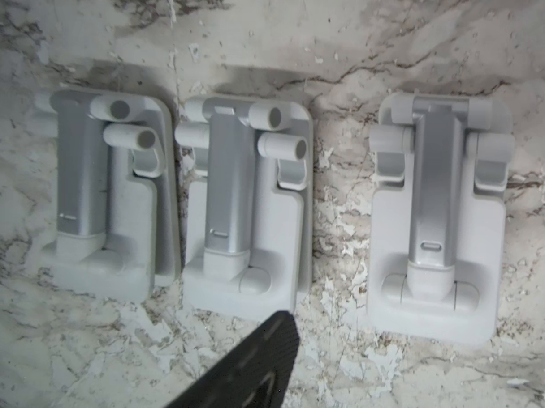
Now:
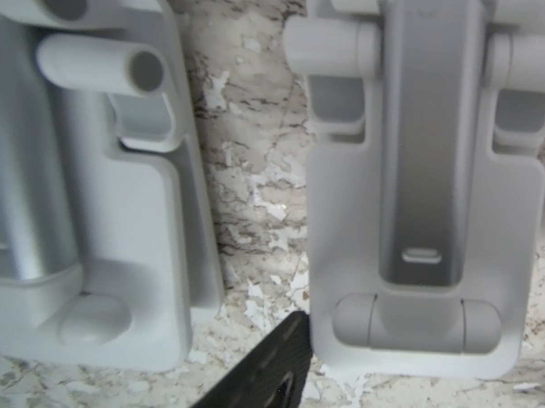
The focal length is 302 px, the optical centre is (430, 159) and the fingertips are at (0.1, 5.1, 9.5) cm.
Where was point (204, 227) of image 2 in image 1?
[308, 237]
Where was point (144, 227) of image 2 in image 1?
[283, 231]
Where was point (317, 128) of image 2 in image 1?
[378, 179]
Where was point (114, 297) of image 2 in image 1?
[264, 270]
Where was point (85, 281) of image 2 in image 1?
[250, 259]
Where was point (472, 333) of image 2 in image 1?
[459, 300]
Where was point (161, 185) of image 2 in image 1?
[296, 208]
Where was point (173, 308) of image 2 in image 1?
[291, 281]
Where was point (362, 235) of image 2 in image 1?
[400, 240]
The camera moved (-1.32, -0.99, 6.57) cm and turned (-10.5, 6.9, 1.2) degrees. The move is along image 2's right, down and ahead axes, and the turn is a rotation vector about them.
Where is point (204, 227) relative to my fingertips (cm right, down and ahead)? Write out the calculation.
In image 1: (308, 237)
Lens distortion: small
Corrected for the turn = (308, 237) rotated by (10.5, -6.9, -1.2) degrees = (269, 186)
Disparity in x = 269 - 204 = 65 px
Pixels from centre = 269 - 430 = -161 px
Depth = (focal length × move right - pixels from centre × move ahead) / disparity = (302 × (-1.32) - (-161) × 6.57) / 65 = (-398.64 - (-1057.77)) / 65 = 659.13 / 65 = 10.1 cm
Right of the camera = (x - centre x) × depth / focal length = (204 - 430) × 10.1 / 302 = -7.6 cm
Down from the camera = (y - centre y) × depth / focal length = (227 - 159) × 10.1 / 302 = 2.3 cm
Offset = (right, down, depth) - fingertips = (-7.6, 2.3, 10.1) - (0.1, 5.1, 9.5) = (-7.7, -2.8, 0.6) cm
If I closed now, would that point be between the fingertips? no
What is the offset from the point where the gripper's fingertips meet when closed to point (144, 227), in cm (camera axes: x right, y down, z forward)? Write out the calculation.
In image 1: (283, 231)
Lens distortion: small
Corrected for the turn = (283, 231) rotated by (10.5, -6.9, -1.2) degrees = (241, 181)
Disparity in x = 241 - 144 = 97 px
Pixels from centre = 241 - 430 = -189 px
Depth = (focal length × move right - pixels from centre × move ahead) / disparity = (302 × (-1.32) - (-189) × 6.57) / 97 = (-398.64 - (-1241.73)) / 97 = 843.09 / 97 = 8.7 cm
Right of the camera ≈ -8.3 cm
Down from the camera ≈ 1.8 cm
Offset = (right, down, depth) - fingertips = (-8.3, 1.8, 8.7) - (0.1, 5.1, 9.5) = (-8.4, -3.3, -0.8) cm
If I closed now, would that point be between the fingertips? no
